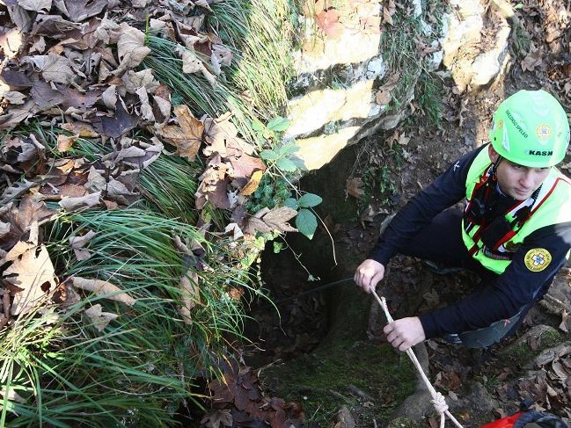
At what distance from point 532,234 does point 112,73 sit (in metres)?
2.79

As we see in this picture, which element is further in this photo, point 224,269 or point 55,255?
point 224,269

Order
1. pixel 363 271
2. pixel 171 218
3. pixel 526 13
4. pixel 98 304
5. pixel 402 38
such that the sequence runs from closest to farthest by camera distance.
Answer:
pixel 98 304 < pixel 171 218 < pixel 363 271 < pixel 402 38 < pixel 526 13

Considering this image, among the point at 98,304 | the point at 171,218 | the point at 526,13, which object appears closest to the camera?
the point at 98,304

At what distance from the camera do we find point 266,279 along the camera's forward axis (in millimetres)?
4844

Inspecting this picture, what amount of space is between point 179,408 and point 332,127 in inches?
104

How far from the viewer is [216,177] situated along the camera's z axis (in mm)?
2765

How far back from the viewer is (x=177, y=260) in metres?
2.38

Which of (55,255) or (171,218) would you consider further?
(171,218)

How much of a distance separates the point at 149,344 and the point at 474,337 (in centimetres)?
279

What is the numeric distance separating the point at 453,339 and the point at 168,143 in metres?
2.83

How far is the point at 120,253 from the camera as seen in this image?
89.0 inches

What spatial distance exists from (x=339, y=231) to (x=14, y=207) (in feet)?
10.8

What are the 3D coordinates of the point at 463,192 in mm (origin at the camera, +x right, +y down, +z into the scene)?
(1376, -170, 3521)

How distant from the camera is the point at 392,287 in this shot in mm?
4595

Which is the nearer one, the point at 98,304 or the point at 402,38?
the point at 98,304

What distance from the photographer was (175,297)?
7.50 feet

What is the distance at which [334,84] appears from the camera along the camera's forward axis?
3.96 meters

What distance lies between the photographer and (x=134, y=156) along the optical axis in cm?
260

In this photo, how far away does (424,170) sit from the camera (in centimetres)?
501

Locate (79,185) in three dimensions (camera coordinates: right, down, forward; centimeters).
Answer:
(-106, -15, 238)

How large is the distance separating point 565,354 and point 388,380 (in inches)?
59.1

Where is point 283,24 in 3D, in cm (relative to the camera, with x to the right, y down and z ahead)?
(-1, -149, 358)
